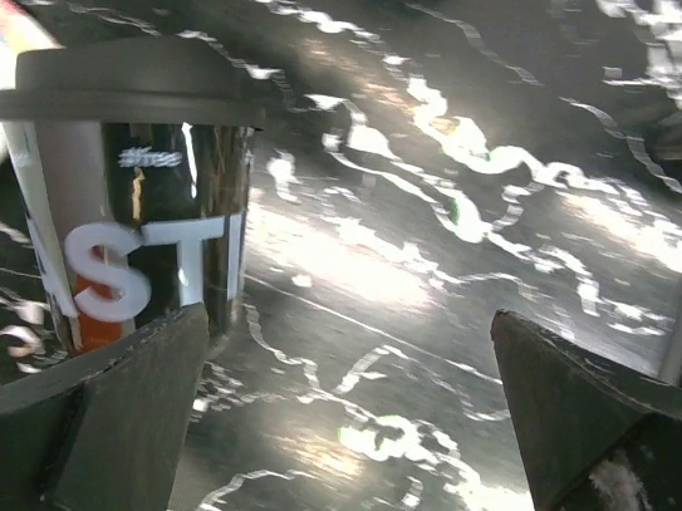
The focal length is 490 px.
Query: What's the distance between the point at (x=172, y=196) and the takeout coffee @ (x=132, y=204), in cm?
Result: Around 1.1 cm.
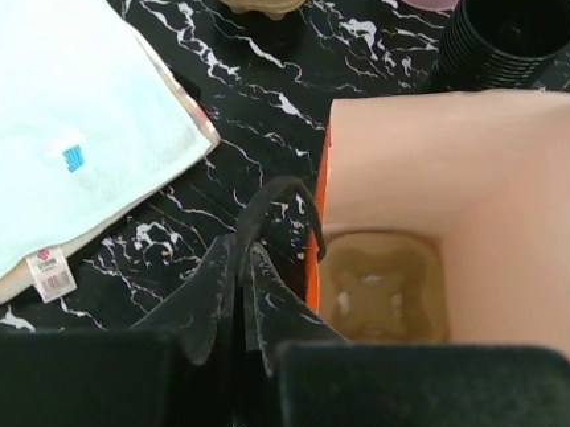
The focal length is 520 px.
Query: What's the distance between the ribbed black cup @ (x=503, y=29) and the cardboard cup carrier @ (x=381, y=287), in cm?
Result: Around 25.3 cm.
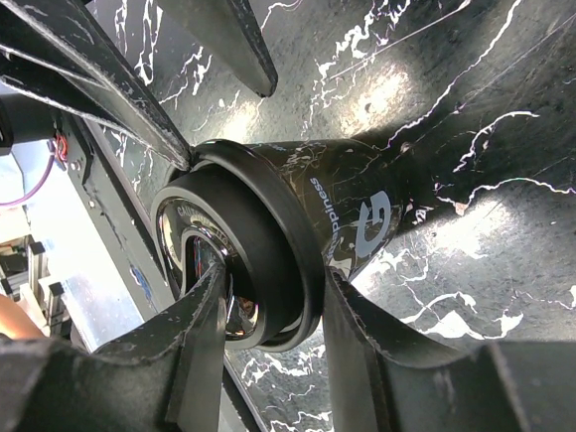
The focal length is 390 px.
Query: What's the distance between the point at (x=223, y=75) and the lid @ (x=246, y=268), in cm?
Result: Around 18.8 cm.
